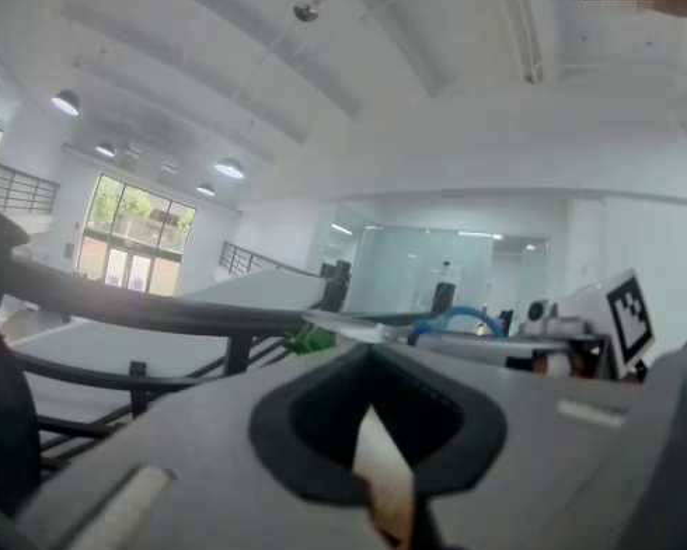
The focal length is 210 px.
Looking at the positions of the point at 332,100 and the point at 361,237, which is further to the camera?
the point at 361,237

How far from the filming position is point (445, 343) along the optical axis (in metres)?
0.129

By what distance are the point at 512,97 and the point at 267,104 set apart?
3.905 meters

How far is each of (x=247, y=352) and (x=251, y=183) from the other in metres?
6.468

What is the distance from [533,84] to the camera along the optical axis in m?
1.079

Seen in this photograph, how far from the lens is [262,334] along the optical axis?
60.6 centimetres

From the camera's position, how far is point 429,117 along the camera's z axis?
1.983m

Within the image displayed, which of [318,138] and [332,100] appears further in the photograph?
[318,138]

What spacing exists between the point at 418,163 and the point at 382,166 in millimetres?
533

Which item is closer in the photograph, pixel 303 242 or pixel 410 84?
pixel 410 84

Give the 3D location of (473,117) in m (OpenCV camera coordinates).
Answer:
(1.362, -1.636, 1.605)

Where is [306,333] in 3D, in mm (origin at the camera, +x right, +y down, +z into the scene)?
(-98, 154, 558)

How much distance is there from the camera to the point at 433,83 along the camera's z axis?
5.929 ft

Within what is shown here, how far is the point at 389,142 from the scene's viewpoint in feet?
7.828

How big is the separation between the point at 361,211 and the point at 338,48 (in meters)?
2.939

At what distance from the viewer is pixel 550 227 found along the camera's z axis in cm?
235.2

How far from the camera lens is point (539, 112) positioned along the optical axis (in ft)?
3.682
